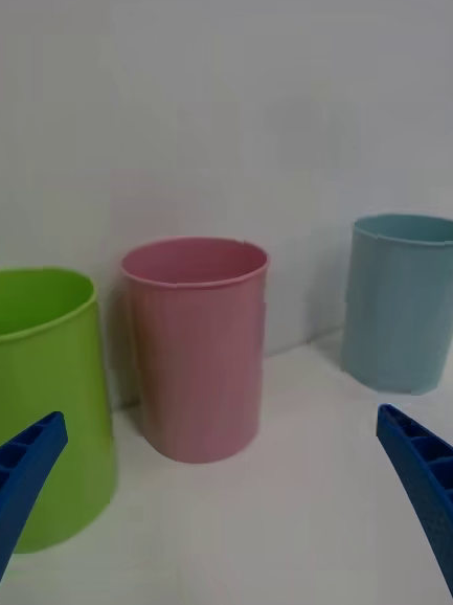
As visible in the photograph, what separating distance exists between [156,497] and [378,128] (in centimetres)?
59.9

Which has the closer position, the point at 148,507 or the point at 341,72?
the point at 148,507

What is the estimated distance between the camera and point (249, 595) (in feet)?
1.106

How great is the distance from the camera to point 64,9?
15.00 inches

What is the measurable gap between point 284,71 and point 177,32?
14.8 cm

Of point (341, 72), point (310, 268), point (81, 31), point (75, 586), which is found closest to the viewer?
point (75, 586)

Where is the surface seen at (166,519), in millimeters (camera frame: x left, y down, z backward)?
(59, 216, -405)

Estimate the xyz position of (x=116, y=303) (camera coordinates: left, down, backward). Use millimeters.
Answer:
(137, 1, -513)

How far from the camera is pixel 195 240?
52.1 centimetres

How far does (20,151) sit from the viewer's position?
1.323 ft

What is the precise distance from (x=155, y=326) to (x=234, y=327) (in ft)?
0.259

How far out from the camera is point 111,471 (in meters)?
0.420

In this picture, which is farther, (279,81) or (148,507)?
(279,81)

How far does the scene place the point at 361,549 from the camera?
0.372 meters

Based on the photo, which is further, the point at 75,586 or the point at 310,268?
the point at 310,268

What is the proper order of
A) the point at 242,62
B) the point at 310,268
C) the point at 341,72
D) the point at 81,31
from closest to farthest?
the point at 81,31 → the point at 242,62 → the point at 341,72 → the point at 310,268

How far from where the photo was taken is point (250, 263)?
1.622 ft

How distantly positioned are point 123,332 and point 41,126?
0.832 ft

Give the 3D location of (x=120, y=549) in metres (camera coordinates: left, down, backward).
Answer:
(0.098, 0.228, -0.376)

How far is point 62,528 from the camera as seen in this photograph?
374 millimetres

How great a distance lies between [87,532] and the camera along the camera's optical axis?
392 mm

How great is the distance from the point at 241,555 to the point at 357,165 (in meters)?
0.549

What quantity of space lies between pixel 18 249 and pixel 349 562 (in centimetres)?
44.3
